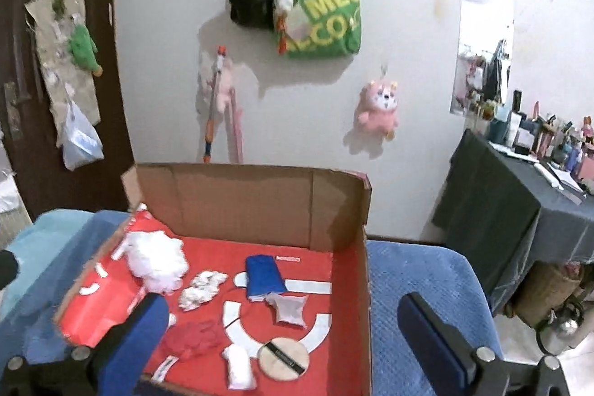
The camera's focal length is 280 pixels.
Which way should the cream scrunchie slide to get farther from the centre of the photo, right or left? Return JSON.
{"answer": "left"}

If something struck the cream scrunchie on its right as seen in the photo, would the cream scrunchie move toward the middle or the edge of the frame? Return JSON.
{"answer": "the edge"}

If the photo is cropped starting at the lower edge, would the cream scrunchie be removed before the round powder puff? Return JSON.
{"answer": "no"}

